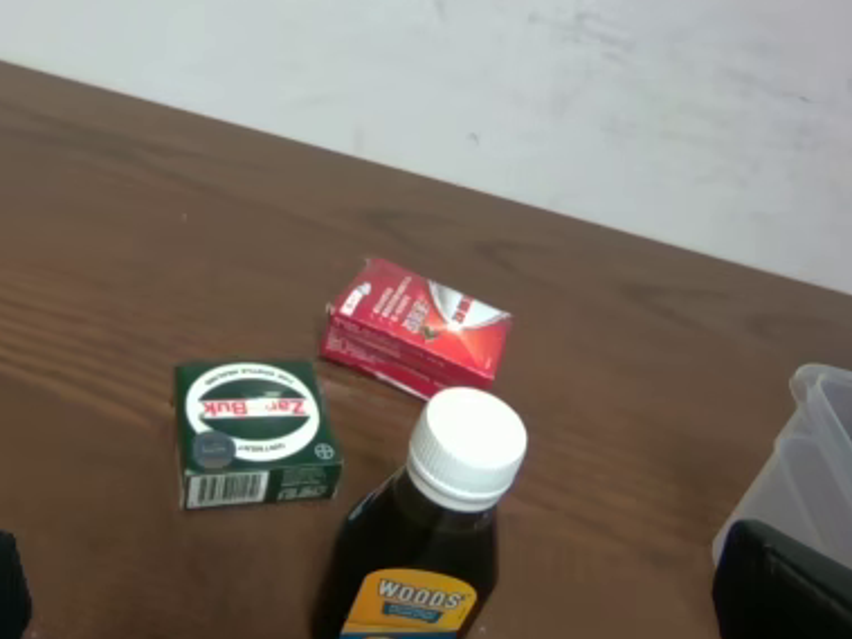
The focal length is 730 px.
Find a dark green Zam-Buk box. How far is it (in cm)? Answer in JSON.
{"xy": [261, 457], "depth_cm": 28.7}
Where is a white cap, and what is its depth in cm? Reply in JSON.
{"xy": [470, 437], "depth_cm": 19.5}
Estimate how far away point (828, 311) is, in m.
0.571
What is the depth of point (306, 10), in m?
0.538
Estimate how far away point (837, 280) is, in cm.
59.3
